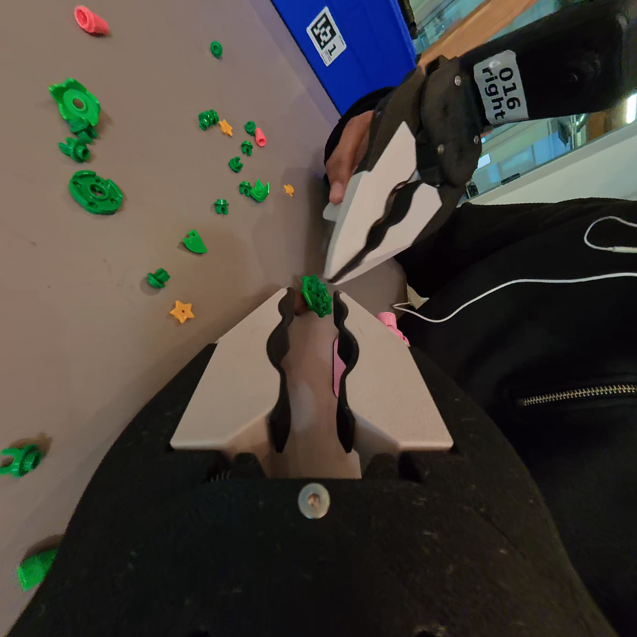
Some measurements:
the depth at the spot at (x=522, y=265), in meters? Close to 0.314 meters.
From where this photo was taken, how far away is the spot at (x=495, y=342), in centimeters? 28.7 centimeters, roughly.
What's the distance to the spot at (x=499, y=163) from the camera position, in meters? It's roughly 4.005 meters from the lens.
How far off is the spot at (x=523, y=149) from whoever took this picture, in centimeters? The spot at (x=523, y=149) sits about 385.5 centimeters away.
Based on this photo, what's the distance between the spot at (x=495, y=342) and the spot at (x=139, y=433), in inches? Estimated: 12.7 inches.
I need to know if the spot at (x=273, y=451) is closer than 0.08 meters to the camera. No.
